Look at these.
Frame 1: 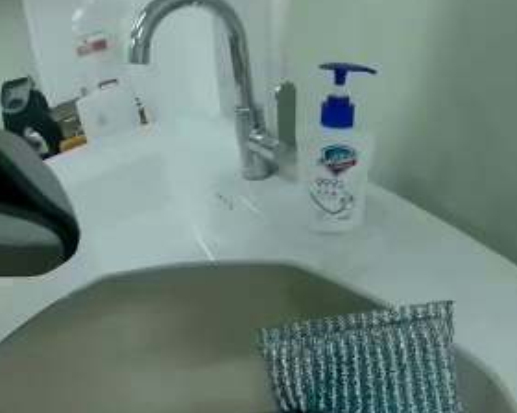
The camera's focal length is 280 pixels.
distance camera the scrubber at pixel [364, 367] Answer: 102 mm
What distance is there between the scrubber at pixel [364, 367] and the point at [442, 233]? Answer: 199 mm
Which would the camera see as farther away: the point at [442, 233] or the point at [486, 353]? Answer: the point at [442, 233]
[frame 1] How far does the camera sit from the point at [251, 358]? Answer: 159 mm
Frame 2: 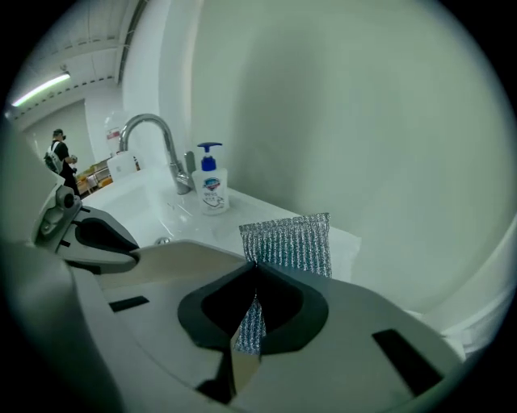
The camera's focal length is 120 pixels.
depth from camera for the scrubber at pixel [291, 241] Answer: 116 mm
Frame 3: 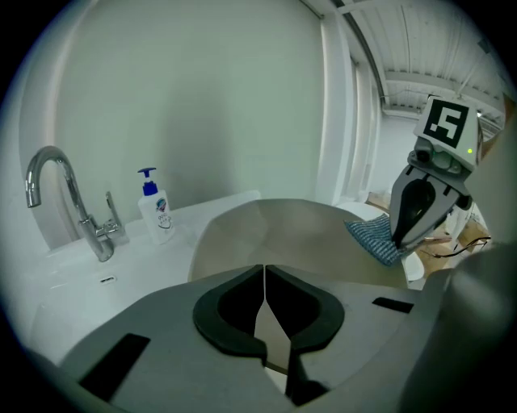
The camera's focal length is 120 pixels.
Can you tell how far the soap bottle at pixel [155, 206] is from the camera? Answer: 209 mm
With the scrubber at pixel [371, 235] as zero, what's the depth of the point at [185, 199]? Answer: 299 mm
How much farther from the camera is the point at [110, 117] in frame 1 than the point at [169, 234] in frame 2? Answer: 1351 mm
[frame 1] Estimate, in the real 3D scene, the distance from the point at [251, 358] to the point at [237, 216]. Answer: 242 mm
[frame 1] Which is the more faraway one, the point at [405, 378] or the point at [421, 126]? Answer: the point at [421, 126]
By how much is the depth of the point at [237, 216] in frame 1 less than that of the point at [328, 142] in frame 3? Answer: 523 mm
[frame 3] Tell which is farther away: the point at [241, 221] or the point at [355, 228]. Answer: the point at [241, 221]
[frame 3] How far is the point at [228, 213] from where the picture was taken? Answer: 234 mm
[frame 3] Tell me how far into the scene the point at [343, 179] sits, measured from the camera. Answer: 1068 mm
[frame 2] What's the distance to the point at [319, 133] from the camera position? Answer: 256 mm
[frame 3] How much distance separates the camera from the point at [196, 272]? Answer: 114 mm
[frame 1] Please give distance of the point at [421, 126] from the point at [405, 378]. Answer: 375 mm
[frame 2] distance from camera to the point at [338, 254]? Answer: 206 mm
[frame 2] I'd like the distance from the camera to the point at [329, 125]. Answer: 236 mm
